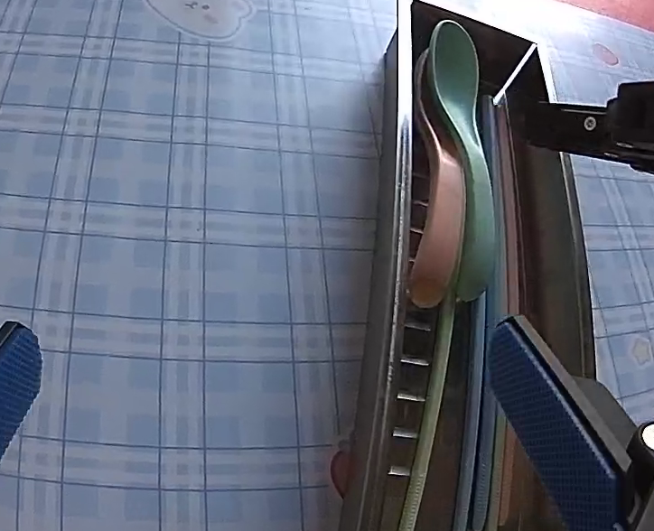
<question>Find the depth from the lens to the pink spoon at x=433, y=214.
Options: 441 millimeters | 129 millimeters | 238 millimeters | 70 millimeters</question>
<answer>238 millimeters</answer>
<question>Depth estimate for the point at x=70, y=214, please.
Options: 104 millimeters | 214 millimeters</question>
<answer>214 millimeters</answer>
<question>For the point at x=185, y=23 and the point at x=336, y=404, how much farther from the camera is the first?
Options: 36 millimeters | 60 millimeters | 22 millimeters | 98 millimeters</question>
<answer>60 millimeters</answer>
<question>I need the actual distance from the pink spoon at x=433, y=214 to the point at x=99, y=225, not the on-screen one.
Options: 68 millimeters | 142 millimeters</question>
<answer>142 millimeters</answer>
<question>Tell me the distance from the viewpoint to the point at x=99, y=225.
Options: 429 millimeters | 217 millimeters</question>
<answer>217 millimeters</answer>
